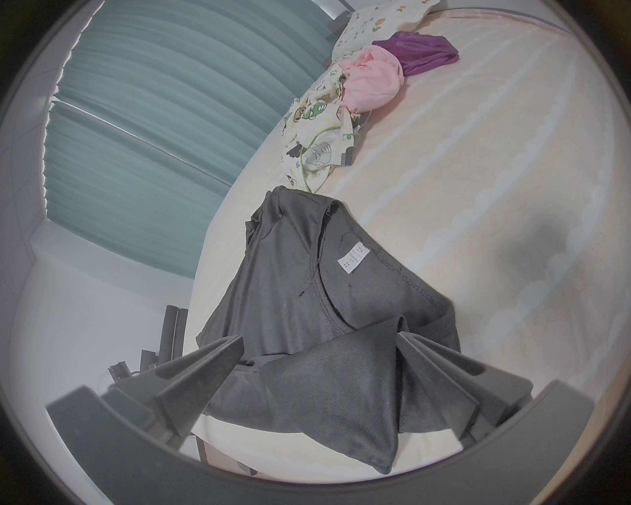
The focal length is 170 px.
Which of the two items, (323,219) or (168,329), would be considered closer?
(323,219)

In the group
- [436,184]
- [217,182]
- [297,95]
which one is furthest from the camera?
[217,182]

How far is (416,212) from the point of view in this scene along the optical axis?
14.4 cm

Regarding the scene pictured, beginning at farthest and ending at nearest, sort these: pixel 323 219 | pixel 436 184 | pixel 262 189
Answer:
pixel 262 189
pixel 323 219
pixel 436 184

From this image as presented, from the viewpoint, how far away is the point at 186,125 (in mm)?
944

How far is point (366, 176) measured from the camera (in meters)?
0.206

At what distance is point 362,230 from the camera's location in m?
0.179

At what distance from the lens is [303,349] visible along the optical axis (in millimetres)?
170

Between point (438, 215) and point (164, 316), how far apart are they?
8.556ft

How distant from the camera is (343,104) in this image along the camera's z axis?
21.3 centimetres

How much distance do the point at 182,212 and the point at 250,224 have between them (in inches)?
66.22

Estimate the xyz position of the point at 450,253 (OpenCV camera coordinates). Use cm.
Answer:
(10.6, 0.1, 11.2)

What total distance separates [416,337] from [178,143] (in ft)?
5.833

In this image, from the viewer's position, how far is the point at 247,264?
1.154ft

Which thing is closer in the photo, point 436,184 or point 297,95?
point 436,184

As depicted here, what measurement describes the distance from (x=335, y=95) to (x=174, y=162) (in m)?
1.608

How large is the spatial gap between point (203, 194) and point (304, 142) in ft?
5.412

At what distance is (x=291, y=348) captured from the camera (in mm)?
186

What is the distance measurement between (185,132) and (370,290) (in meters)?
1.693

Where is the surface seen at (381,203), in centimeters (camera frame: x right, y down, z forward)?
(7.3, -5.4, 17.6)

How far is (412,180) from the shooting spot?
6.17 inches

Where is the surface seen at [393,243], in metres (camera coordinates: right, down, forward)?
(0.074, -0.008, 0.152)

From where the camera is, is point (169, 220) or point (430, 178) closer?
point (430, 178)
